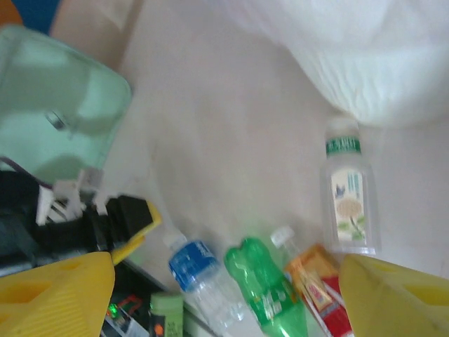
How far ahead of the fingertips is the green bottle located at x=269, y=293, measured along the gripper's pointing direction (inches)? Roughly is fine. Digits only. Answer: 6
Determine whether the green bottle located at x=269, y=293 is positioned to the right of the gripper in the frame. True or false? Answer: true
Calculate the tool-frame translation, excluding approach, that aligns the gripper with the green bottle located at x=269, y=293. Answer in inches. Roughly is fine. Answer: 2 to the right and 8 down
